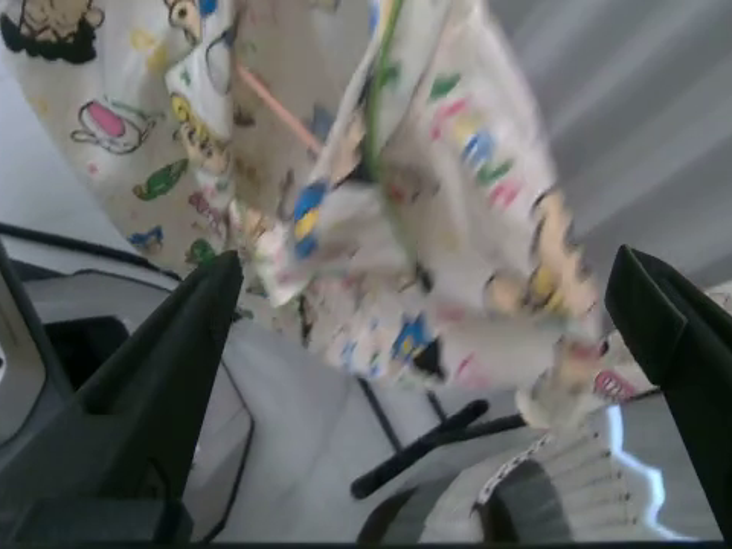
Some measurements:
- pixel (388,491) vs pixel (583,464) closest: Pixel (583,464).
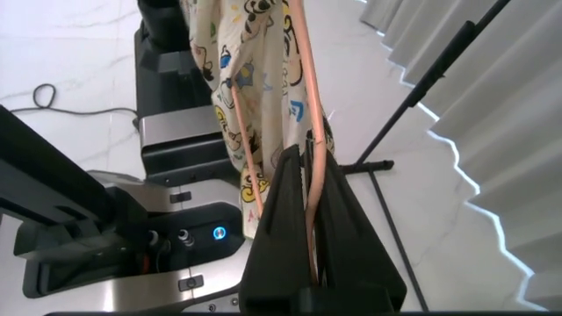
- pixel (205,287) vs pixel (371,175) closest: Pixel (205,287).
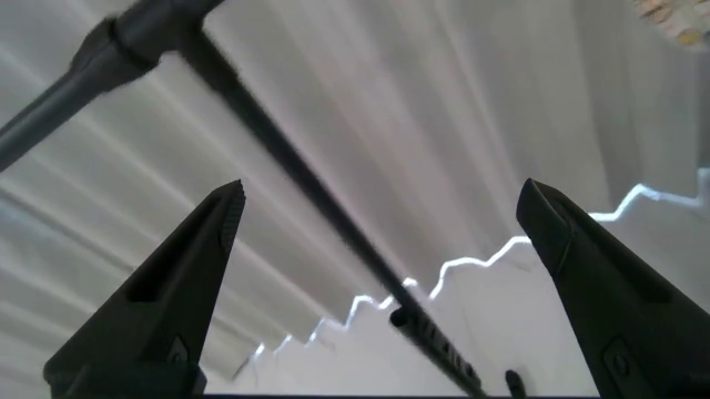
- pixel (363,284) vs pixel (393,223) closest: Pixel (393,223).
